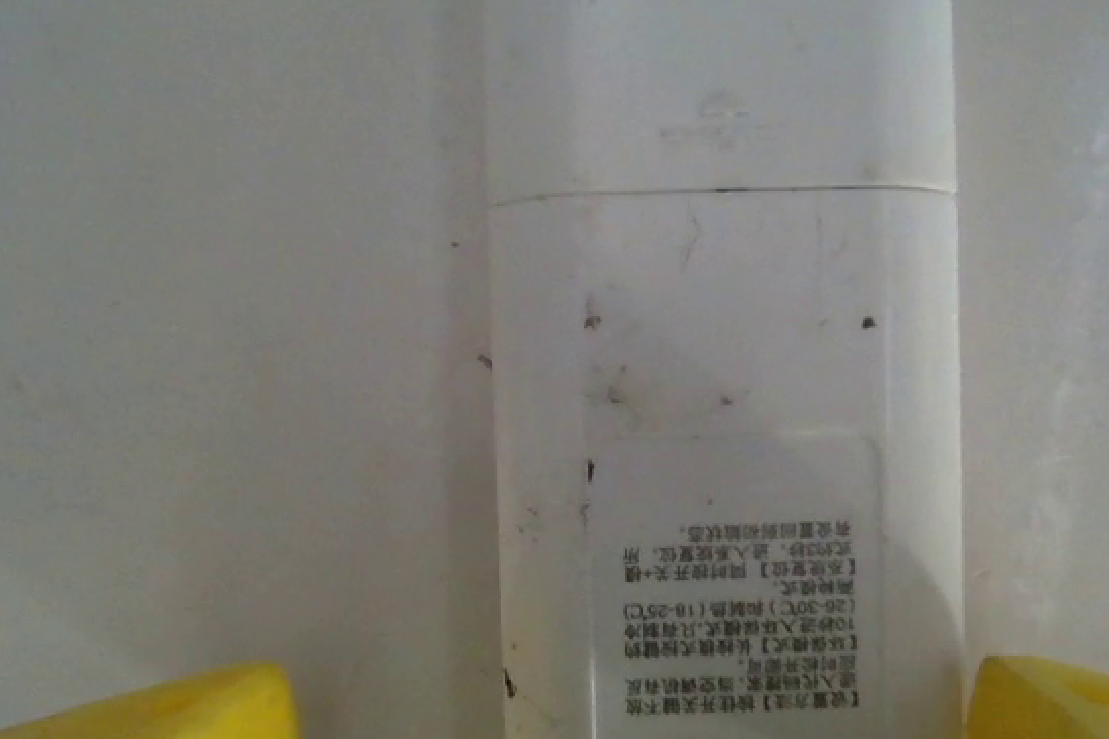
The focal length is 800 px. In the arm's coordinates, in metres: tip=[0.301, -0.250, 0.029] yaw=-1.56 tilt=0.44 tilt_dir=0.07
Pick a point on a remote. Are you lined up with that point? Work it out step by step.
Remote: pixel (719, 424)
Spot straight below the gripper: (631, 699)
Gap right in the image: about 0.009 m
Gap up in the image: about 0.033 m
Image right, in the arm's axes = (cos(yaw), sin(yaw)) = (cos(-1.56), sin(-1.56)) = (0.011, -1.000)
Image up, in the arm's axes = (-sin(yaw), cos(yaw)) = (1.000, 0.011)
Move = gap right * image right + gap up * image up = 0.009 * (0.011, -1.000) + 0.033 * (1.000, 0.011) = (0.033, -0.009) m
New position = tip + move = (0.301, -0.250) + (0.033, -0.009) = (0.334, -0.259) m
Distance to move = sqrt(0.033^2 + (-0.009)^2) = 0.034 m
Lined up (within 0.02 m)? 0.034 >= 0.02, so no
